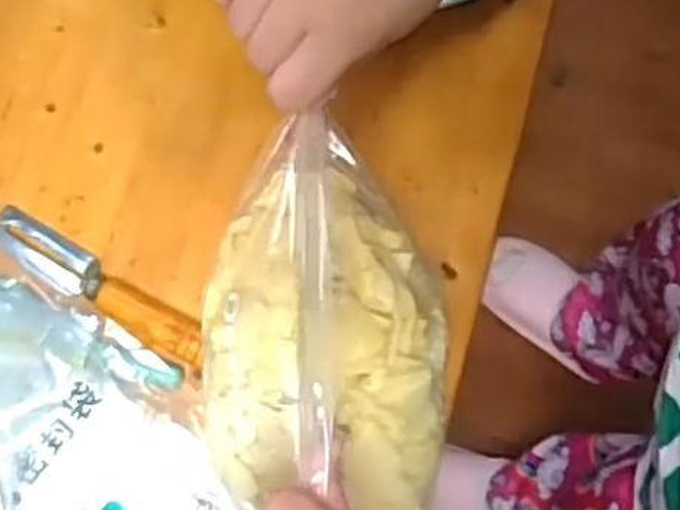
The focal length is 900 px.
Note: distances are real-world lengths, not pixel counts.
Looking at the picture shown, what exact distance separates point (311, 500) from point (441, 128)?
0.345 m

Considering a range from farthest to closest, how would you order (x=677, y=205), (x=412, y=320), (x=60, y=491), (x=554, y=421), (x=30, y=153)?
(x=554, y=421)
(x=677, y=205)
(x=30, y=153)
(x=60, y=491)
(x=412, y=320)

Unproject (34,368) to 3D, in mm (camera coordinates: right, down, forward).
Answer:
(-183, 68, 525)

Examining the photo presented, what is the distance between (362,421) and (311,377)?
0.111 ft

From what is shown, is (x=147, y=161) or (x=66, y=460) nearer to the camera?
(x=66, y=460)

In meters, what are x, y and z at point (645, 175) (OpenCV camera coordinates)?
(0.466, -0.125, 1.428)

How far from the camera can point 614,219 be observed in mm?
1397

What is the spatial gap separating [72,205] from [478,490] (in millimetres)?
878

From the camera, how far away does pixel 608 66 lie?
149.7 cm

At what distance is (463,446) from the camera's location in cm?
133.6

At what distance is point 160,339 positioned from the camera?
54.8cm

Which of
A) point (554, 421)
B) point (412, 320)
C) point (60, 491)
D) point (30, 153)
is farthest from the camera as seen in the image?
point (554, 421)

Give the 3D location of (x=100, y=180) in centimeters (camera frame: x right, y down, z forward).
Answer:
(-15.9, -4.9, 58.0)

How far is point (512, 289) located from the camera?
134.0 centimetres

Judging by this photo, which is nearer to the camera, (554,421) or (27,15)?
(27,15)

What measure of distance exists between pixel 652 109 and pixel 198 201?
1.078 m

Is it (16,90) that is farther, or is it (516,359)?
(516,359)

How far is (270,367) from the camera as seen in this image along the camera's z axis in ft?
1.443

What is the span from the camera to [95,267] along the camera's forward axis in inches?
22.39

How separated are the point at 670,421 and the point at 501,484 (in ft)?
1.696

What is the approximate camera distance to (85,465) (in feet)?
1.698

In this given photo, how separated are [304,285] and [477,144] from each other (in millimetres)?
212

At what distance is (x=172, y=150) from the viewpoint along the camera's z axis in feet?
1.937
